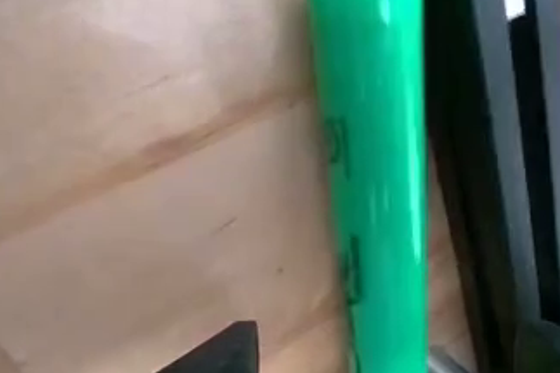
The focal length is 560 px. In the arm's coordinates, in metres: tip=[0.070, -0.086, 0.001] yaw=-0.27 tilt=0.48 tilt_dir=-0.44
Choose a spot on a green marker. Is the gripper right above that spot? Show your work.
Green marker: at (373, 228)
Going straight down, the gripper lands at: (383, 328)
Error right in the picture ≈ -0.002 m
Error up in the picture ≈ 0.022 m
Picture right, in the arm's axes = (cos(yaw), sin(yaw)) = (cos(-0.27), sin(-0.27)) = (0.964, -0.267)
Picture up, in the arm's axes = (-sin(yaw), cos(yaw)) = (0.267, 0.964)
Move = error right × picture right + error up × picture up = -0.002 × (0.964, -0.267) + 0.022 × (0.267, 0.964) = (0.004, 0.022) m
New position = tip + move = (0.070, -0.086) + (0.004, 0.022) = (0.074, -0.064) m
Length of the move = √(0.004² + 0.022²) = 0.022 m
Lined up (within 0.02 m)? 0.022 ≥ 0.02, so no
